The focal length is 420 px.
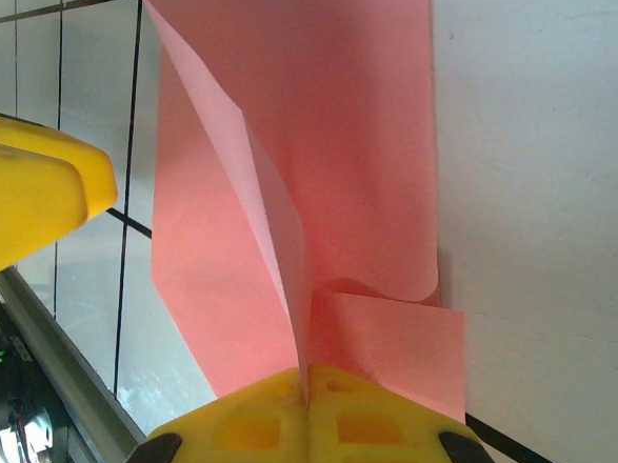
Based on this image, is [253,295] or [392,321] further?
[253,295]

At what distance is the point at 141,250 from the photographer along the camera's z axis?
186 mm

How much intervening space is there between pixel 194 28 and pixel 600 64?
0.389 feet

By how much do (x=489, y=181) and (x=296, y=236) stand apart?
1.86 inches

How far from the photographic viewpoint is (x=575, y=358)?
75 millimetres

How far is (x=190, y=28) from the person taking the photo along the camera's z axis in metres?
0.141

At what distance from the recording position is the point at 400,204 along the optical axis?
0.096m

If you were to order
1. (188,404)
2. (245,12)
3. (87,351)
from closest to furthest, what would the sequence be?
1. (245,12)
2. (188,404)
3. (87,351)

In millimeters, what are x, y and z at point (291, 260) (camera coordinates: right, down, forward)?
(-5, 7, 105)

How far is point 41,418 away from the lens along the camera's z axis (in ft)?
0.940

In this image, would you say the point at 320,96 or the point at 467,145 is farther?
the point at 320,96

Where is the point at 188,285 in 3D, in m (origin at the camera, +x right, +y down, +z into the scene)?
(-0.044, 0.020, 0.150)

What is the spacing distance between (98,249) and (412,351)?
18.8 cm

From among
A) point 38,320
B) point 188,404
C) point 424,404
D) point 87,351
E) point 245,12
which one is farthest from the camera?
point 38,320

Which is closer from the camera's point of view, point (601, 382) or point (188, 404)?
point (601, 382)

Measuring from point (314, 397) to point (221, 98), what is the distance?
96mm

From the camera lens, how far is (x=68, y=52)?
0.233m

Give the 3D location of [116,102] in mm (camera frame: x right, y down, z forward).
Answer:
(-92, -61, 195)

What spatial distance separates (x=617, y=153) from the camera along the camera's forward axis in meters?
0.069

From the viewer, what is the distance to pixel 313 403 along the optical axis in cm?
7.2

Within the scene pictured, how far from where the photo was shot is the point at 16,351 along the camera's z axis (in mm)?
332

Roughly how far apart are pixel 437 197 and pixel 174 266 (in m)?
0.104
